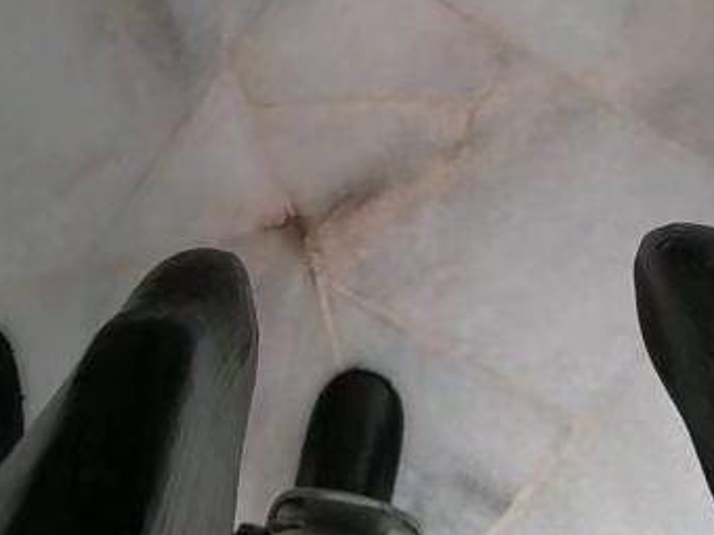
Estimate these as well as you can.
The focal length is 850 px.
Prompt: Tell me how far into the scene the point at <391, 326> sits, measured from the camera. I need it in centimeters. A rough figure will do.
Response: 64 centimeters.

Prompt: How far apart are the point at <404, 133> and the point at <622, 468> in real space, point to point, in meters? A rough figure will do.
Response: 0.29 meters.

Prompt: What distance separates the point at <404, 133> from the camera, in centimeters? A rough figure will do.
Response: 65 centimeters.

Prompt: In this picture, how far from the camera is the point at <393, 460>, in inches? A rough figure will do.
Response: 25 inches.

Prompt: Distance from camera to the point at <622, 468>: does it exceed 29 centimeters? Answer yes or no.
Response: Yes.

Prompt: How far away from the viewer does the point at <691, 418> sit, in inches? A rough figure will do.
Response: 4 inches.

